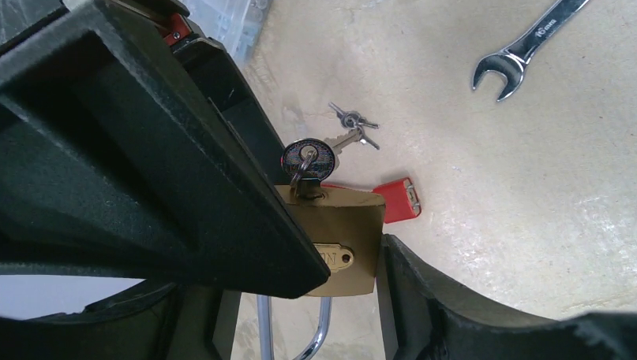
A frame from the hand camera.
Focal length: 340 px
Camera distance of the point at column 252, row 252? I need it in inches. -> Roughly 3.5 inches
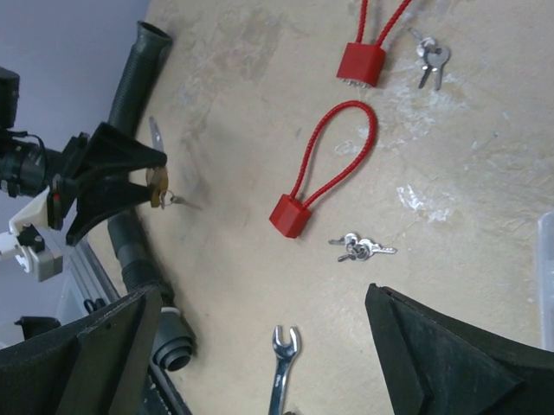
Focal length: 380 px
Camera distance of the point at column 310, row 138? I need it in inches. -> Roughly 14.3 inches
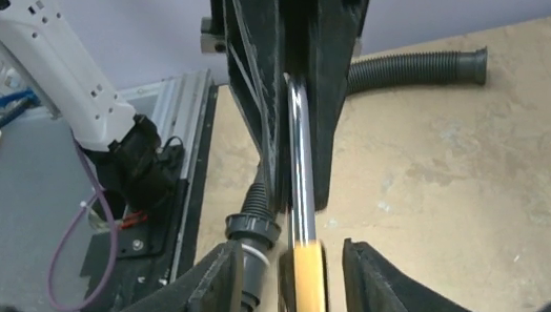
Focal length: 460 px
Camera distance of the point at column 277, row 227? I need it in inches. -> Roughly 21.7 inches
